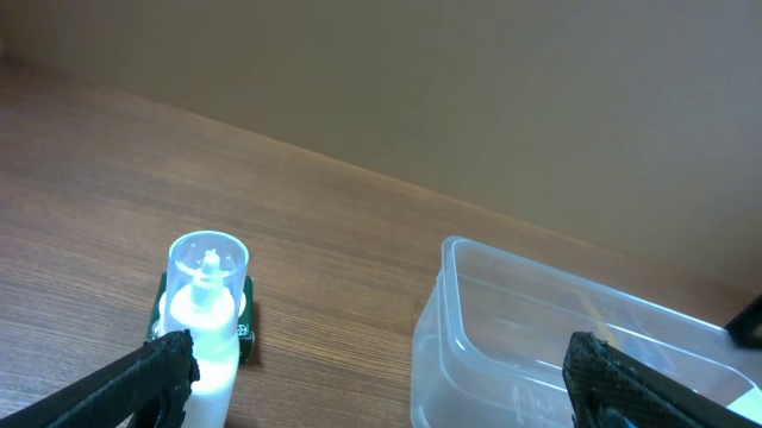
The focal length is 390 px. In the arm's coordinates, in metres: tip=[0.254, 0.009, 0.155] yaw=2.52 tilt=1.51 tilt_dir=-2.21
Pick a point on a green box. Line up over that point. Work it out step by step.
Green box: at (250, 322)
Going straight down, the gripper lands: below the image
Gap right in the image: about -0.045 m
Gap up in the image: about 0.130 m
Image right, in the arm's axes = (cos(yaw), sin(yaw)) = (cos(2.52), sin(2.52)) = (-0.813, 0.582)
Image up, in the arm's axes = (-sin(yaw), cos(yaw)) = (-0.582, -0.813)
Move = gap right * image right + gap up * image up = -0.045 * (-0.813, 0.582) + 0.130 * (-0.582, -0.813) = (-0.039, -0.132) m
Target = tip + move = (0.254, 0.009) + (-0.039, -0.132) = (0.215, -0.123) m
Length of the move = sqrt((-0.039)^2 + (-0.132)^2) = 0.138 m
Lined up already (within 0.02 m)? 0.138 >= 0.02, so no
